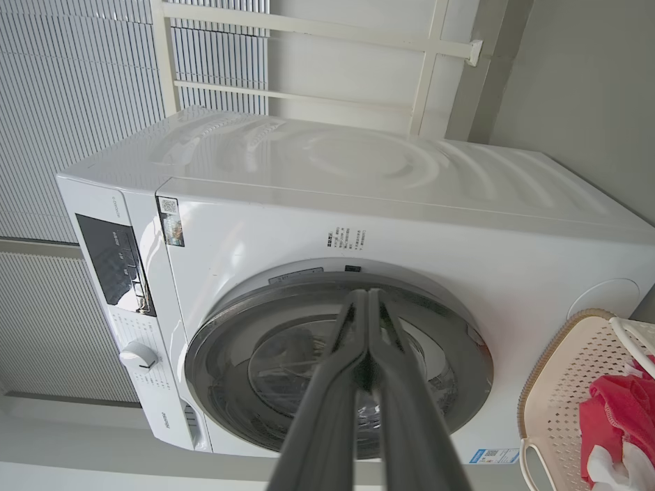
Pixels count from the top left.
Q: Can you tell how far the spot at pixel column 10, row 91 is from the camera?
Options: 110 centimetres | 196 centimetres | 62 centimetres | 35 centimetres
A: 110 centimetres
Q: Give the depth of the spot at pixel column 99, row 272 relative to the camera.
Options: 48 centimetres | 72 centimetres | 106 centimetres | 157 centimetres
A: 48 centimetres
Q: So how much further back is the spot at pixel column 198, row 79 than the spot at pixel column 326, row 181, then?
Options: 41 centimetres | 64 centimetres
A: 64 centimetres
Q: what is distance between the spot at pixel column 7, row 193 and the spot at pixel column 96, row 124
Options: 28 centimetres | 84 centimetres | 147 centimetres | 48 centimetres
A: 48 centimetres
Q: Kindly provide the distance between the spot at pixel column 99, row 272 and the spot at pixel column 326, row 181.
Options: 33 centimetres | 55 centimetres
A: 33 centimetres
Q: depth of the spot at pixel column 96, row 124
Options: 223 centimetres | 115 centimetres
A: 115 centimetres
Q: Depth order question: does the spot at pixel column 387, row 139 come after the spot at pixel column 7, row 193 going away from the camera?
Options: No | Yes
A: No
